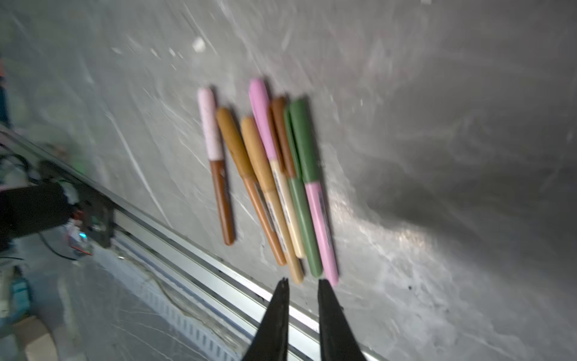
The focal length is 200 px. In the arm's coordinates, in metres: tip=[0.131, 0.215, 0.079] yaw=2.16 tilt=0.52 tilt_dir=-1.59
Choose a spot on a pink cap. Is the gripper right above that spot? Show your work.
Pink cap: pixel (261, 119)
Going straight down, the gripper lands at: (338, 227)
Error right in the picture ~ -0.060 m
Error up in the picture ~ 0.078 m
Picture right, in the arm's axes = (cos(yaw), sin(yaw)) = (cos(2.16), sin(2.16)) = (-0.556, 0.831)
Picture up, in the arm's axes = (-sin(yaw), cos(yaw)) = (-0.831, -0.556)
Move = error right * picture right + error up * picture up = -0.060 * (-0.556, 0.831) + 0.078 * (-0.831, -0.556) = (-0.031, -0.093) m
Target = tip + move = (0.131, 0.215) + (-0.031, -0.093) = (0.100, 0.122) m
Distance to move = sqrt((-0.031)**2 + (-0.093)**2) = 0.098 m
Lined up (within 0.02 m)? 0.098 >= 0.02, so no
